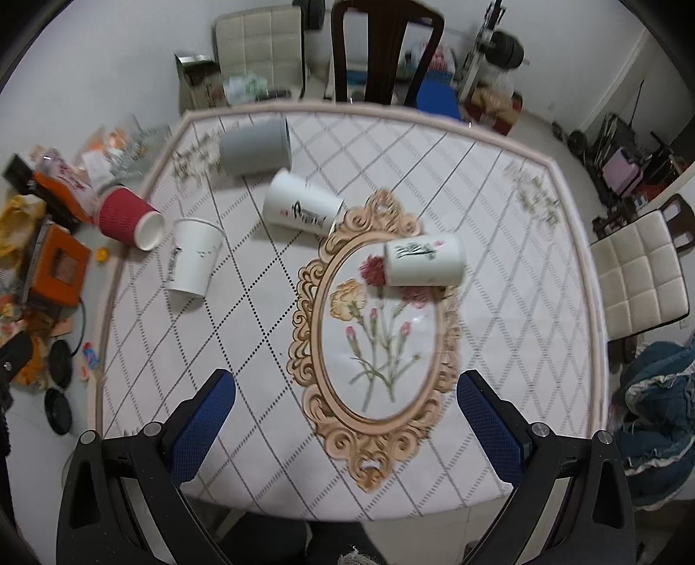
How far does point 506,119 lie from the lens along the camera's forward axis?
1392 millimetres

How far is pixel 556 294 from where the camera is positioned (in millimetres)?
356

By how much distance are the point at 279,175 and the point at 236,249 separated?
11.7 centimetres

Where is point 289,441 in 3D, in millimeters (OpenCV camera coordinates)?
(-66, 171, 276)

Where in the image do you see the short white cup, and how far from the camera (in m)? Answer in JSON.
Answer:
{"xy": [424, 265], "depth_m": 0.290}

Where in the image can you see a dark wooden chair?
(387, 48)

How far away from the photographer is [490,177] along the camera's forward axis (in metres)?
0.418

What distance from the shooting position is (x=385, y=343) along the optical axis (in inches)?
12.53

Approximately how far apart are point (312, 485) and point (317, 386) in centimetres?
12.7

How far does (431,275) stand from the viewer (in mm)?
296

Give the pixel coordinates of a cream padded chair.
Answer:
(261,48)

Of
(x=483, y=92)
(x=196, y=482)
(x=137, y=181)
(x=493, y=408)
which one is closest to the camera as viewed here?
(x=493, y=408)

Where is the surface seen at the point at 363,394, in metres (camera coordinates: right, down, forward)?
(0.021, 0.116, 0.298)

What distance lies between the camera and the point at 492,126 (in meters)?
1.522

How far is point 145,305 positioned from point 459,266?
424mm

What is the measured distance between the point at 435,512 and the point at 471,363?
0.213 metres

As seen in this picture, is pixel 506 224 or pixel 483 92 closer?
pixel 506 224

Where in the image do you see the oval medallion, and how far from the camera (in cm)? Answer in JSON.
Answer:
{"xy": [378, 348], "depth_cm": 31.6}

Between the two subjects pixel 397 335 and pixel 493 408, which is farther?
pixel 397 335

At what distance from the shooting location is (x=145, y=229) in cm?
29.9

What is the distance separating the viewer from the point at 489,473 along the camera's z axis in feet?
0.881
